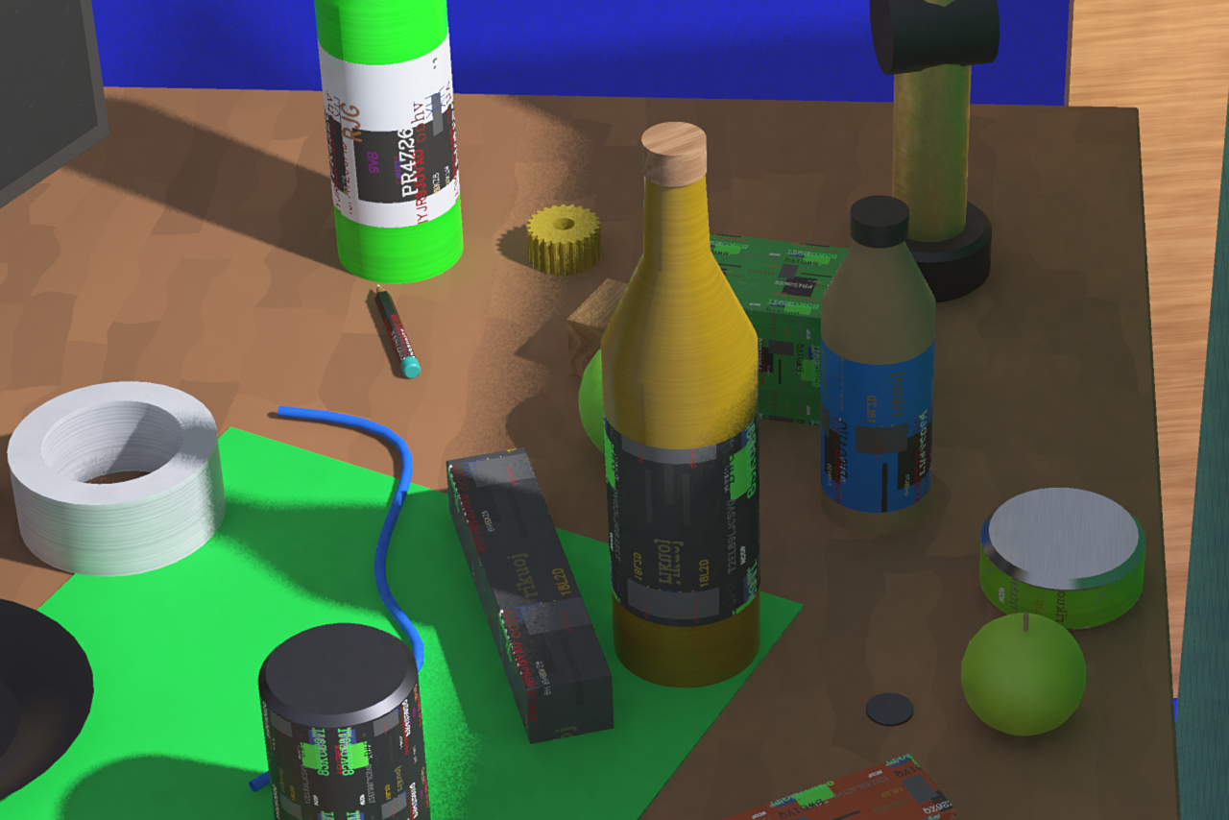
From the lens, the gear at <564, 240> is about 2.02 m away.
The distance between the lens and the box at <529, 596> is 1.72 m.
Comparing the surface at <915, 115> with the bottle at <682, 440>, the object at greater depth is the surface at <915, 115>.
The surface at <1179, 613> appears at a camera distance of 2.66 m.
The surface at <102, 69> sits 3.60 m from the camera.
